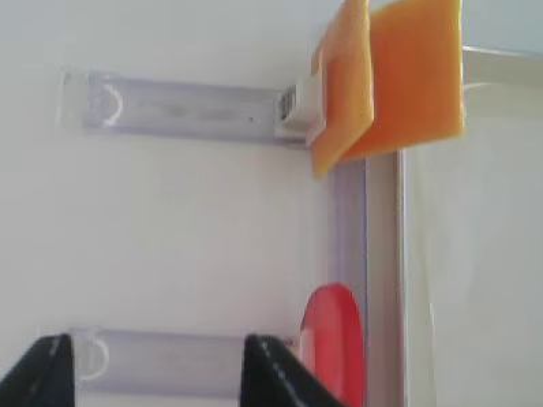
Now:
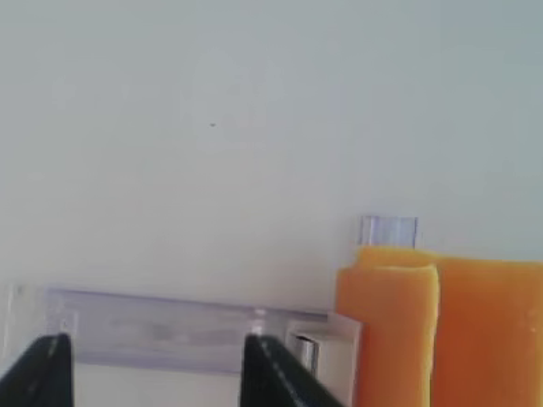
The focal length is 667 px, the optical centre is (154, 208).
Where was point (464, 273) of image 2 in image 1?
[399, 9]
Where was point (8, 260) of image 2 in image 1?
[60, 57]
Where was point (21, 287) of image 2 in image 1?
[69, 76]
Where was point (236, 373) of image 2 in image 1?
[238, 141]
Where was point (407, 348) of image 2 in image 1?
[355, 33]
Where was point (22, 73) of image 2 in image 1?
out of view
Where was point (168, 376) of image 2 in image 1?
[184, 143]
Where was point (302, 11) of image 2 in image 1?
out of view
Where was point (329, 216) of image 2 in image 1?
[304, 27]
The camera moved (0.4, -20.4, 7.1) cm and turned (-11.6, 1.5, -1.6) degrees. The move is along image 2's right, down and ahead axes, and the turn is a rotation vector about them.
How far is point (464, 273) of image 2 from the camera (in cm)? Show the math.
In image 1: (399, 9)
Lens distortion: small
Corrected for the turn = (399, 9) rotated by (11.6, -1.5, 1.6) degrees = (407, -139)
Disparity in y = -139 - 273 = -412 px
Pixels from centre = -139 - 208 = -347 px
Depth = (focal length * move down - pixels from centre * move ahead) / disparity = (667 * (-20.4) - (-347) * 7.1) / (-412) = (-13606.8 - (-2463.7)) / (-412) = -11143.1 / (-412) = 27.0 cm
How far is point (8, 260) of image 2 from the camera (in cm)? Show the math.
In image 1: (60, 57)
Lens distortion: small
Corrected for the turn = (60, 57) rotated by (11.6, -1.5, 1.6) degrees = (41, -98)
Disparity in y = -98 - 260 = -358 px
Pixels from centre = -98 - 208 = -306 px
Depth = (focal length * move down - pixels from centre * move ahead) / disparity = (667 * (-20.4) - (-306) * 7.1) / (-358) = (-13606.8 - (-2172.6)) / (-358) = -11434.2 / (-358) = 31.9 cm
